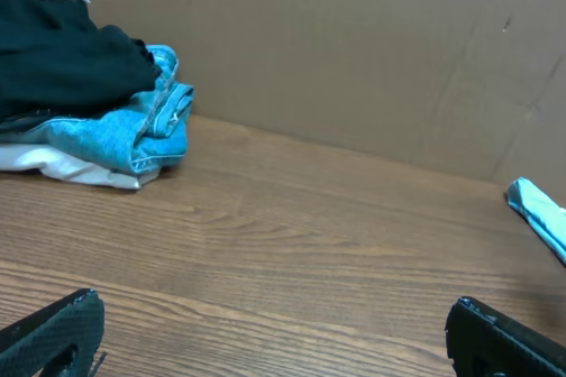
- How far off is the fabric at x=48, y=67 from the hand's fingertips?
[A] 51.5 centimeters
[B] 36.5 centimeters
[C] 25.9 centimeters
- B
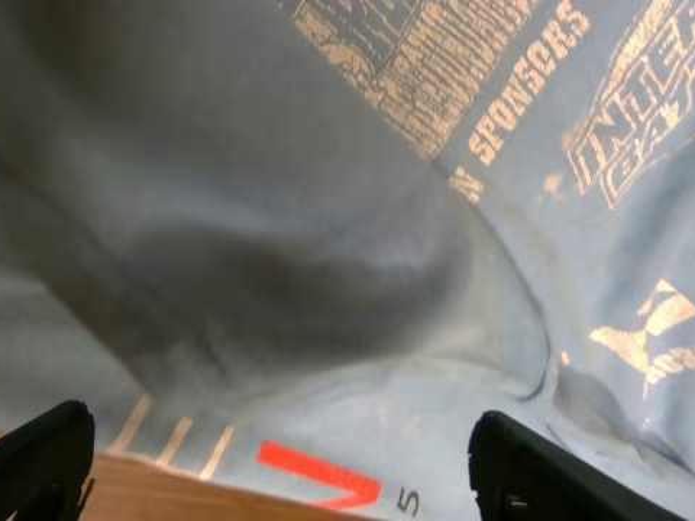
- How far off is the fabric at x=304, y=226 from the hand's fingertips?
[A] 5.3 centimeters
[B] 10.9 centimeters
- A
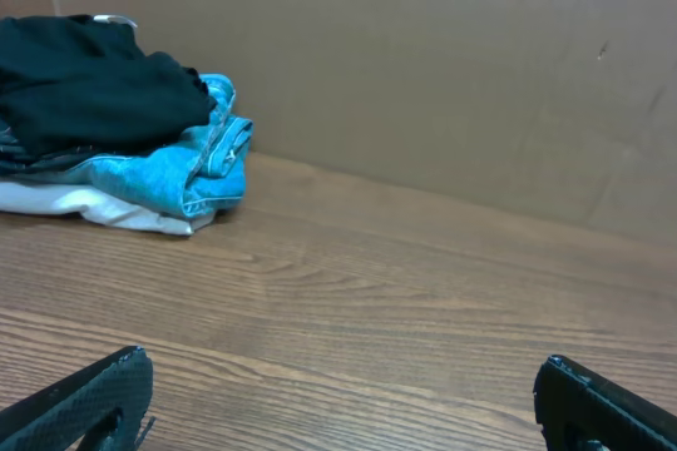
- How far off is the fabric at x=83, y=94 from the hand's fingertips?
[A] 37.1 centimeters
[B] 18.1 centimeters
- A
